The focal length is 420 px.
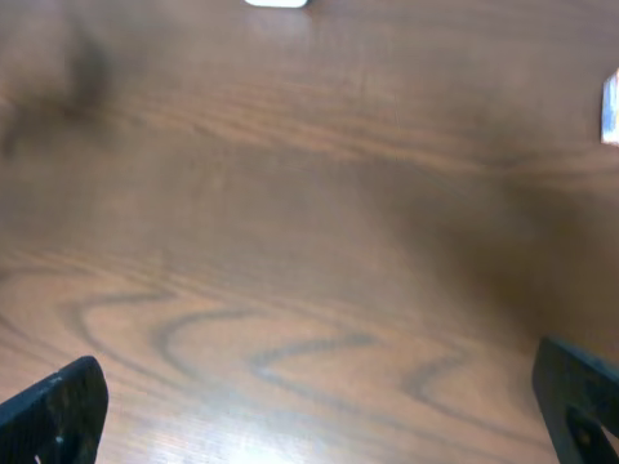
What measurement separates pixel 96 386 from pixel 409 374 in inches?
12.56

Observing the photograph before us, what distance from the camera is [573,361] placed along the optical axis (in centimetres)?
8.0

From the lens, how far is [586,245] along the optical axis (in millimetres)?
389

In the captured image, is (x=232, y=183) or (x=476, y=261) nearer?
(x=476, y=261)

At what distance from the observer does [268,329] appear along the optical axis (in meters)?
0.39

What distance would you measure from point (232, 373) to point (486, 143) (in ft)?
1.12

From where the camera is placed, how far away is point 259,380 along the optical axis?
0.37 m

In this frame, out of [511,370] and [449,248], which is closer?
[511,370]

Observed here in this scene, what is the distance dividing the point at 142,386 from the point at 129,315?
69mm

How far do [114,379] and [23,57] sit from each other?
17.45 inches

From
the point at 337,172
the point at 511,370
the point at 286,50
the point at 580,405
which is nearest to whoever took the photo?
the point at 580,405

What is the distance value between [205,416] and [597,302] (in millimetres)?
362

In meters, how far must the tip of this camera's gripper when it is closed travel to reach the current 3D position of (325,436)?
0.29

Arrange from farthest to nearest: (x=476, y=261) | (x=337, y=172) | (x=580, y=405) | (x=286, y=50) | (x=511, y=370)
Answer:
(x=286, y=50), (x=337, y=172), (x=476, y=261), (x=511, y=370), (x=580, y=405)

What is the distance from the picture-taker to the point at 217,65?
506 millimetres

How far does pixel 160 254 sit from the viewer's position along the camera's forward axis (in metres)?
0.42

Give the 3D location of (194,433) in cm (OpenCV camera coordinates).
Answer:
(-10.1, 17.6, 36.3)

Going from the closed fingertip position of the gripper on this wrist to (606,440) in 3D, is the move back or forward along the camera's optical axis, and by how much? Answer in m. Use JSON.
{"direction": "back", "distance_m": 0.026}

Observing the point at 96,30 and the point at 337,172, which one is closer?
the point at 337,172

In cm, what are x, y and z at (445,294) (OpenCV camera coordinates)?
(12.5, 5.8, 38.6)

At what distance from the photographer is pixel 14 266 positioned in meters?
0.44

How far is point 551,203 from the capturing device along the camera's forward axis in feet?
1.33

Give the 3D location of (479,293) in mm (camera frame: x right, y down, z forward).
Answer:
(155, 56, 383)

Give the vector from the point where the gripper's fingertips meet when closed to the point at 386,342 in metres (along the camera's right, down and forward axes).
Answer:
(0.069, 0.064, 0.281)

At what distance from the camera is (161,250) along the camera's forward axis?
42.7 centimetres

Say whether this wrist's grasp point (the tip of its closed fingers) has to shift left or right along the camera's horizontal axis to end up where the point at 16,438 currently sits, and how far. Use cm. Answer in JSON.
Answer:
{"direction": "left", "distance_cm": 4.5}

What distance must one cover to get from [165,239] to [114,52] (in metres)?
0.28
